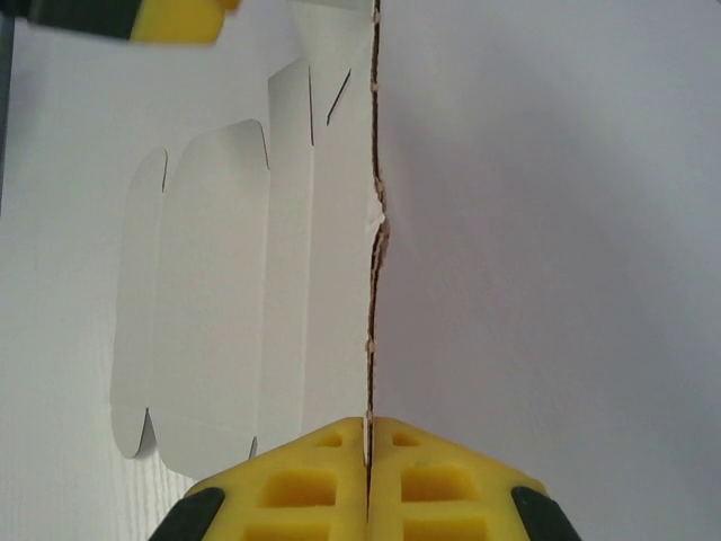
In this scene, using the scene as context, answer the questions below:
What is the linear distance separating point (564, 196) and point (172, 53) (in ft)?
1.326

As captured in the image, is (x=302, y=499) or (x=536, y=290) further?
(x=536, y=290)

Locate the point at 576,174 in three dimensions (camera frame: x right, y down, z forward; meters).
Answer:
(0.173, -0.077, 0.353)

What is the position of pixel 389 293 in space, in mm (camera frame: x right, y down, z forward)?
(20, 17, 322)

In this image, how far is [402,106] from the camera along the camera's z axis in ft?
1.306

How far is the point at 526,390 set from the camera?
28.6cm

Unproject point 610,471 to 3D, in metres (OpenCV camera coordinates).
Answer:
(0.149, 0.121, 0.262)

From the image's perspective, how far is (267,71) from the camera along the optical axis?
1.410 ft

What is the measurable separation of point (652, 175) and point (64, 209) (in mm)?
487

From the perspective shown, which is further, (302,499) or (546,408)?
(546,408)

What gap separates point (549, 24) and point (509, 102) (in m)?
0.114

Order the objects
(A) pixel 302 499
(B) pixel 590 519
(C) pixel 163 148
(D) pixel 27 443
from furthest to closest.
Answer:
(C) pixel 163 148, (D) pixel 27 443, (B) pixel 590 519, (A) pixel 302 499

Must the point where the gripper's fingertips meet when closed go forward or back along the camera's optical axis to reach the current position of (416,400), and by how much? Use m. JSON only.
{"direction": "forward", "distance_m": 0.194}

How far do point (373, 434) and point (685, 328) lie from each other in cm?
30.4

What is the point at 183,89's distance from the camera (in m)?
0.425

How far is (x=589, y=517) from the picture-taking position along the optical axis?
25.3cm

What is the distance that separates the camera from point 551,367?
290mm

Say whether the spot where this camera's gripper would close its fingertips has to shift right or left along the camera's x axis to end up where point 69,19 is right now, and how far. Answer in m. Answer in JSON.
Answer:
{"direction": "left", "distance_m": 0.116}

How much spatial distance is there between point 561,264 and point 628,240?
55 millimetres

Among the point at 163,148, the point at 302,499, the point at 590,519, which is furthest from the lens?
the point at 163,148

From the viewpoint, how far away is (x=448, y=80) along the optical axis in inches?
16.07

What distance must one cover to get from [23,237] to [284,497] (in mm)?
405

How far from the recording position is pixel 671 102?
1.237ft

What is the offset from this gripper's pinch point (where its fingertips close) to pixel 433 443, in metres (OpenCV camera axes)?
(0.012, -0.005, -0.016)

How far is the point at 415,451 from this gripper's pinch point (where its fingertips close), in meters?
0.021

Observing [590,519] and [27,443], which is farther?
[27,443]

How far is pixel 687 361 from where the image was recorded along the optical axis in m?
0.285
